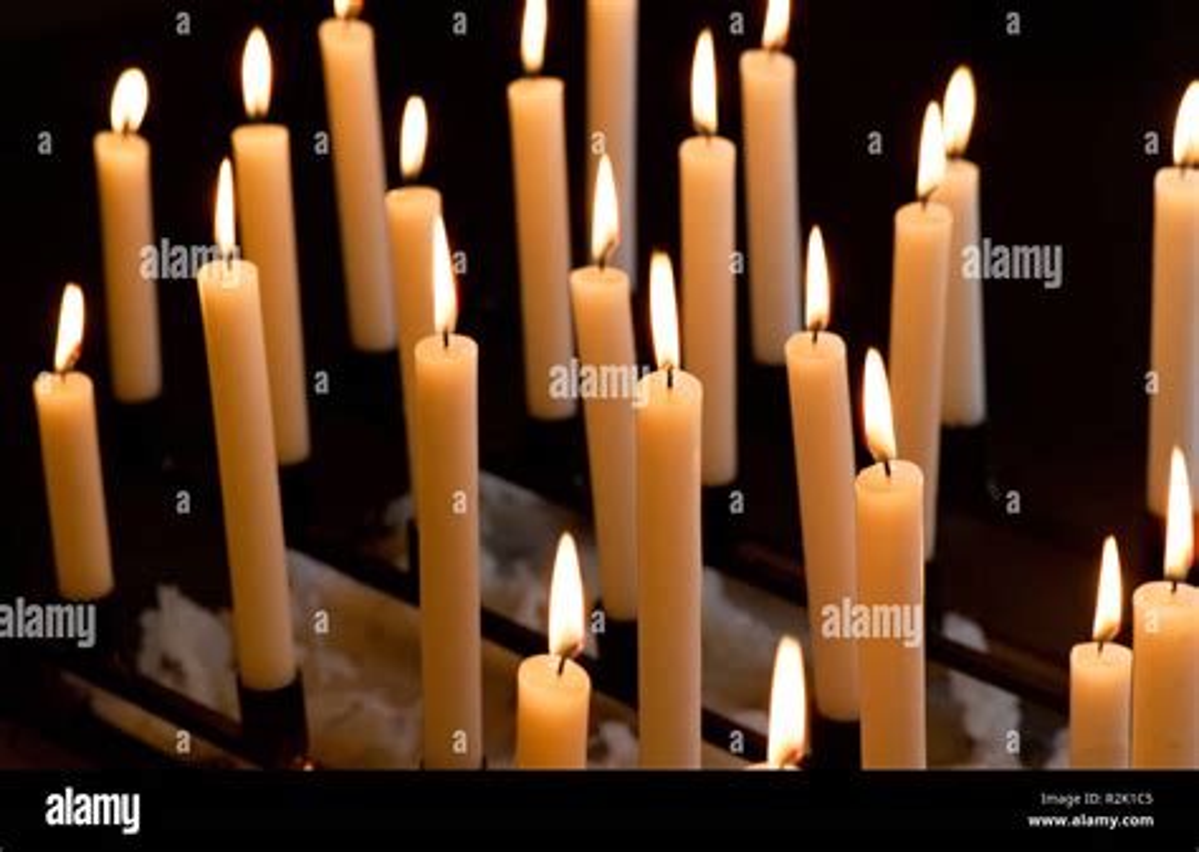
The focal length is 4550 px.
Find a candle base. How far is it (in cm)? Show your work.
Position in the image: (276, 724)
Edges: (239, 678), (289, 767)
Span in pixels = sqrt((289 - 239)**2 + (767 - 678)**2) = 102 px
Real span ~ 3.4 cm
Distance = focal length * real span / span in pixels = 4550 * 3.4 / 102 = 151.7 cm
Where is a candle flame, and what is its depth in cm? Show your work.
Position in the image: (787, 706)
Edges: (785, 767), (790, 638)
Span in pixels = sqrt((790 - 785)**2 + (767 - 638)**2) = 129 px
Real span ~ 3.8 cm
Distance = focal length * real span / span in pixels = 4550 * 3.8 / 129 = 134.0 cm
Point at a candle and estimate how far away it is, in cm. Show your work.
Position in the image: (451, 532)
Edges: (441, 223), (451, 764)
Span in pixels = sqrt((451 - 441)**2 + (764 - 223)**2) = 541 px
Real span ~ 17.6 cm
Distance = focal length * real span / span in pixels = 4550 * 17.6 / 541 = 148.0 cm
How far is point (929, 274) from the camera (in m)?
1.569
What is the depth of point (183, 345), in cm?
179.0
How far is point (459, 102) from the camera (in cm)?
187.1
